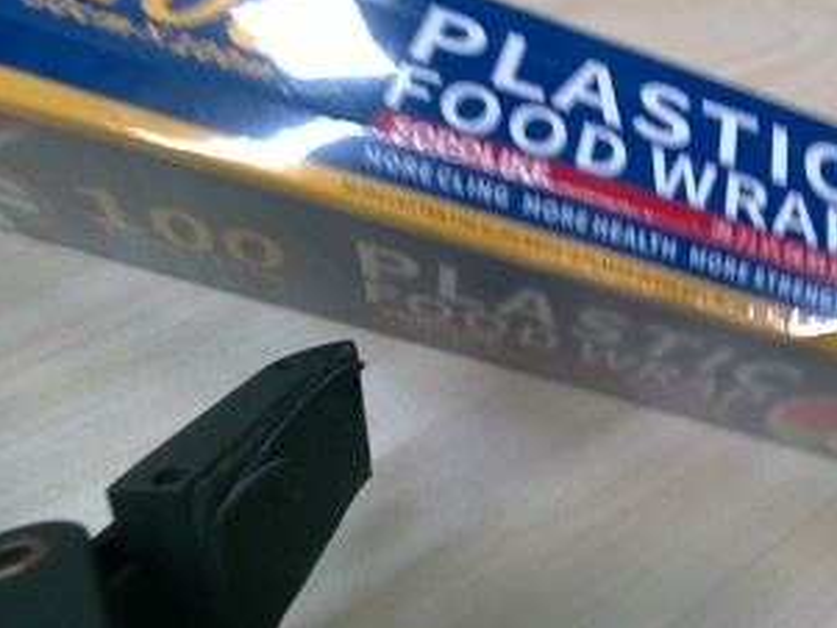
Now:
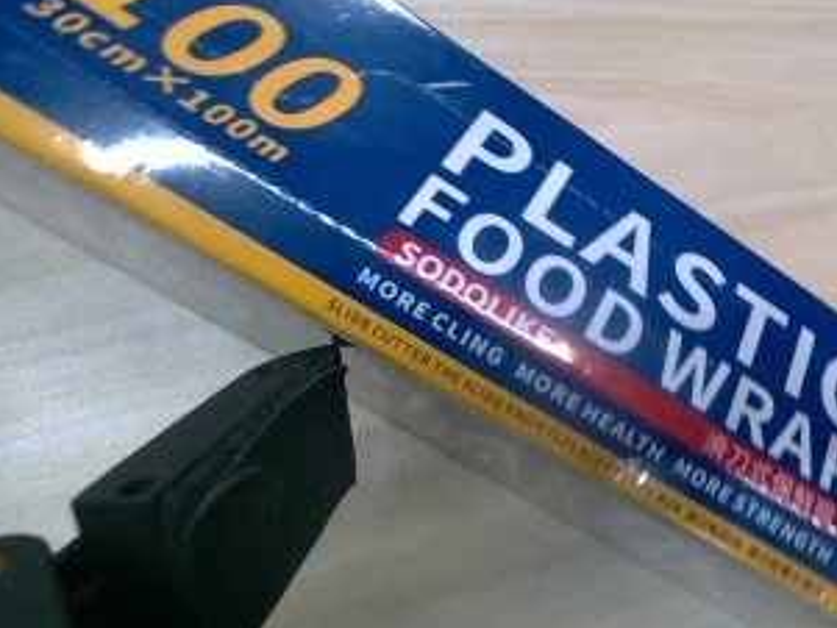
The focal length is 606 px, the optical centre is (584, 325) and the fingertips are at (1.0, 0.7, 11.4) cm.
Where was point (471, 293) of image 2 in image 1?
[465, 147]
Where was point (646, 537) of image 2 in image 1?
[693, 362]
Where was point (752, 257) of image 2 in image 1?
[709, 82]
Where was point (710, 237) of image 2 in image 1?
[668, 67]
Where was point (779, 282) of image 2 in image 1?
[742, 92]
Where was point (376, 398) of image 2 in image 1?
[412, 311]
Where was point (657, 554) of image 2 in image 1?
[709, 385]
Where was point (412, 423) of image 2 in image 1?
[451, 331]
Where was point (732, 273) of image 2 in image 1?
[695, 91]
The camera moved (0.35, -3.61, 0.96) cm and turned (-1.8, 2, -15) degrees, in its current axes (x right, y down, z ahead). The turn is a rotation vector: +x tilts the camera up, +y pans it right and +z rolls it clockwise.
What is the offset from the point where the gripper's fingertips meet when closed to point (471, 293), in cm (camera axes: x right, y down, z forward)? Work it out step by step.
Match in image 1: (465, 147)
Lens distortion: small
Corrected for the turn = (465, 147) rotated by (1.8, -2, 15) degrees = (495, 97)
Shift in y = 97 - 293 = -196 px
Pixels from centre = 97 - 325 = -228 px
Depth = (focal length · move down - pixels from centre · move ahead) / shift = (606 · (-3.61) - (-228) · 0.96) / (-196) = (-2187.66 - (-218.88)) / (-196) = -1968.78 / (-196) = 10.0 cm
Right of the camera = (x - centre x) · depth / focal length = (471 - 584) · 10.0 / 606 = -1.9 cm
Down from the camera = (y - centre y) · depth / focal length = (293 - 325) · 10.0 / 606 = -0.5 cm
Offset = (right, down, depth) - fingertips = (-1.9, -0.5, 10.0) - (1.0, 0.7, 11.4) = (-2.9, -1.2, -1.4) cm
Is that point where the fingertips would close? maybe
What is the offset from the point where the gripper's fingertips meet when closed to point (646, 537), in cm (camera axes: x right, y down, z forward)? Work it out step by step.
Match in image 1: (693, 362)
Lens distortion: small
Corrected for the turn = (693, 362) rotated by (1.8, -2, 15) degrees = (661, 367)
Shift in y = 367 - 537 = -170 px
Pixels from centre = 367 - 325 = 42 px
Depth = (focal length · move down - pixels from centre · move ahead) / shift = (606 · (-3.61) - 42 · 0.96) / (-170) = (-2187.66 - 40.32) / (-170) = -2227.98 / (-170) = 13.1 cm
Right of the camera = (x - centre x) · depth / focal length = (646 - 584) · 13.1 / 606 = 1.3 cm
Down from the camera = (y - centre y) · depth / focal length = (537 - 325) · 13.1 / 606 = 4.6 cm
Offset = (right, down, depth) - fingertips = (1.3, 4.6, 13.1) - (1.0, 0.7, 11.4) = (0.3, 3.9, 1.7) cm
Is that point where the fingertips would close? no
